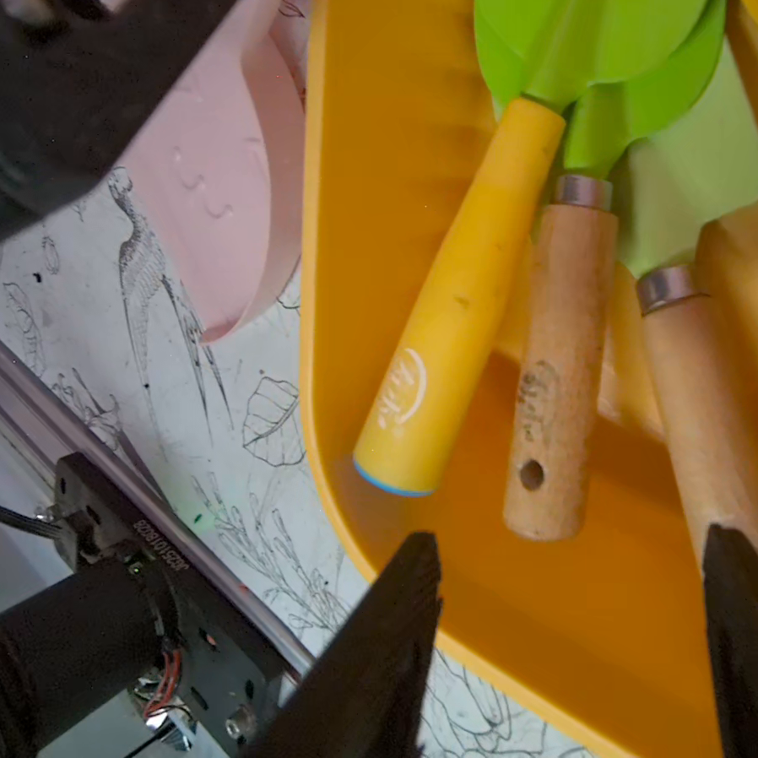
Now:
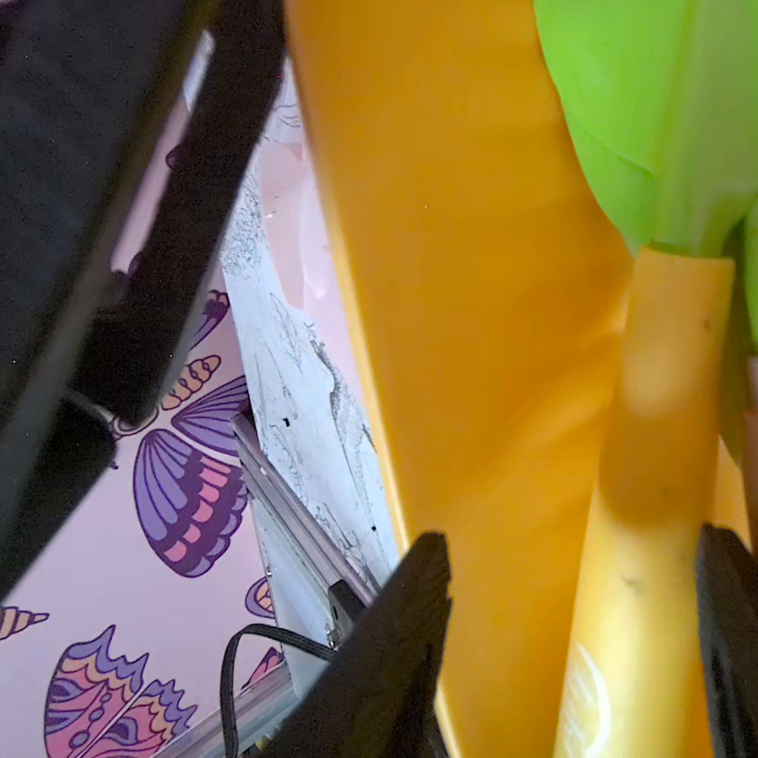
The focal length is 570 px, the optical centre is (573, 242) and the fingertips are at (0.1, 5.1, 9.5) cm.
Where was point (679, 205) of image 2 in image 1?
[544, 77]
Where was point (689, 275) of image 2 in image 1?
[541, 119]
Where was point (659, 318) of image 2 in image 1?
[519, 139]
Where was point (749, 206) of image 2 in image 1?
[582, 92]
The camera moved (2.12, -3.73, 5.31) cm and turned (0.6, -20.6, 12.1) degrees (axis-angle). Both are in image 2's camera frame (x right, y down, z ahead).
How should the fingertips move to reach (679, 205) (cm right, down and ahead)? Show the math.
Same point in image 1: (544, 77)
Lens distortion: small, but non-square pixels can throw off triangulation
Estimated depth ≈ 9.0 cm
Right of the camera = (x - centre x) × depth / focal length = (679 - 573) × 9.0 / 570 = 1.7 cm
Down from the camera = (y - centre y) × depth / focal length = (205 - 242) × 9.0 / 570 = -0.6 cm
From the fingertips = (right, down, depth) - fingertips = (1.7, -0.6, 9.0) - (0.1, 5.1, 9.5) = (1.6, -5.7, -0.5) cm
If I closed now, would that point be between the fingertips? no
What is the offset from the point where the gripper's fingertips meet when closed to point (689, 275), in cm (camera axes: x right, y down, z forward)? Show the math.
Same point in image 1: (541, 119)
Lens distortion: small, but non-square pixels can throw off triangulation
Estimated depth ≈ 8.8 cm
Right of the camera = (x - centre x) × depth / focal length = (689 - 573) × 8.8 / 570 = 1.8 cm
Down from the camera = (y - centre y) × depth / focal length = (275 - 242) × 8.8 / 570 = 0.5 cm
From the fingertips = (right, down, depth) - fingertips = (1.8, 0.5, 8.8) - (0.1, 5.1, 9.5) = (1.7, -4.6, -0.7) cm
If I closed now, would that point be between the fingertips? no
